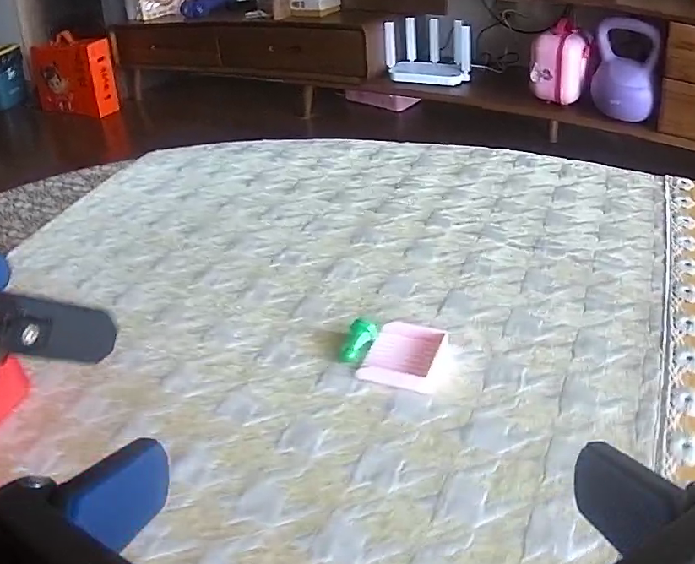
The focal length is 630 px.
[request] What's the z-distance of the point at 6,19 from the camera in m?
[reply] 2.59
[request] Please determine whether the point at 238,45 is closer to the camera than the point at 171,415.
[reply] no
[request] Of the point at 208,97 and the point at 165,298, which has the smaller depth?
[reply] point at 165,298
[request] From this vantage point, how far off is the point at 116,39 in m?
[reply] 2.24
